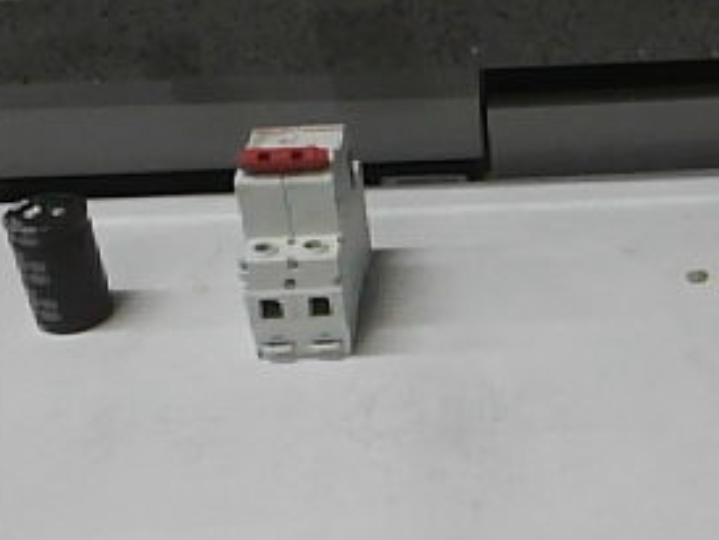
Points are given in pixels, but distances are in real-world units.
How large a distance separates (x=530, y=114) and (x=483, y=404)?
178 mm

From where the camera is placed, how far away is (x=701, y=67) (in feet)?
1.871

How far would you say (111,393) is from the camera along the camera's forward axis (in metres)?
0.475

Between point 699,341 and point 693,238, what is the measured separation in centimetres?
7.3

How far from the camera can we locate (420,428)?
0.435m

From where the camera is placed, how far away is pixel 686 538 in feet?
1.220

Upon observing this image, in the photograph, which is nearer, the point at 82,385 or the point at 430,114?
the point at 82,385

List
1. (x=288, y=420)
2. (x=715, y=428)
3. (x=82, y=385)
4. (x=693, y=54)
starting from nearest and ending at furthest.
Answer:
(x=715, y=428), (x=288, y=420), (x=82, y=385), (x=693, y=54)

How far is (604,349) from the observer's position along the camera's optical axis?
461 mm

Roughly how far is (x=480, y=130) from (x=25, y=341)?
21.2 centimetres

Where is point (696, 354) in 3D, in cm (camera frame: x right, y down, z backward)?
(12.0, 3.0, -45.2)

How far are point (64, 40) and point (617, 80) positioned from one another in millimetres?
238

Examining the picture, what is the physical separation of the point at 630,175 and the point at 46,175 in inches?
10.34

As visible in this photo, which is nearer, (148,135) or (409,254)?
(409,254)

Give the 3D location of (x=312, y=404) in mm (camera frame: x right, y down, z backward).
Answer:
(-16, 47, -454)

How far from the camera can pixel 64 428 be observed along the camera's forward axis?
1.507 ft

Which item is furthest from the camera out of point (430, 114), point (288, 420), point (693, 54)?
point (430, 114)

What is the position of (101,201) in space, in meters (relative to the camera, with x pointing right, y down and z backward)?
(-0.115, -0.030, -0.603)

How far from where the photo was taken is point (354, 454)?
427 millimetres

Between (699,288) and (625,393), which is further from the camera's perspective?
(699,288)

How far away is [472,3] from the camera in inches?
20.69

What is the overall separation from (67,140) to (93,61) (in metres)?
0.050

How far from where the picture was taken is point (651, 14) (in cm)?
51.9
